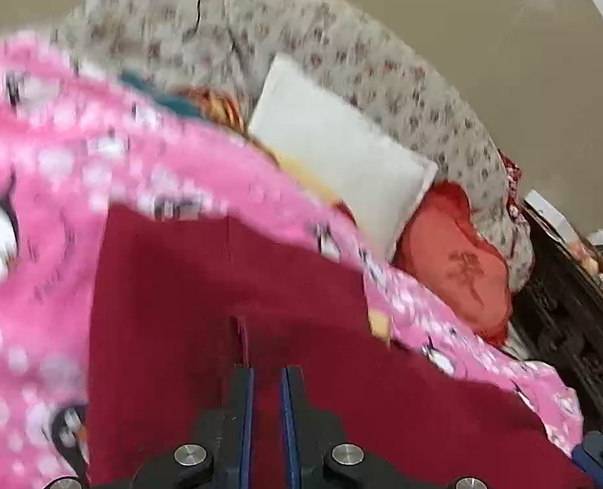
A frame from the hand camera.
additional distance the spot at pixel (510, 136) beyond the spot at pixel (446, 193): 27.8 cm
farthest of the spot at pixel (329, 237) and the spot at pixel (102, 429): the spot at pixel (329, 237)
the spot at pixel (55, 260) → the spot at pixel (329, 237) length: 22.2 cm
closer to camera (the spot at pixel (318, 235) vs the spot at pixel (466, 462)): the spot at pixel (466, 462)
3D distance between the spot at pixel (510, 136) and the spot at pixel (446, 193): 51.8 cm
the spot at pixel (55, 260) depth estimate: 15.0 cm
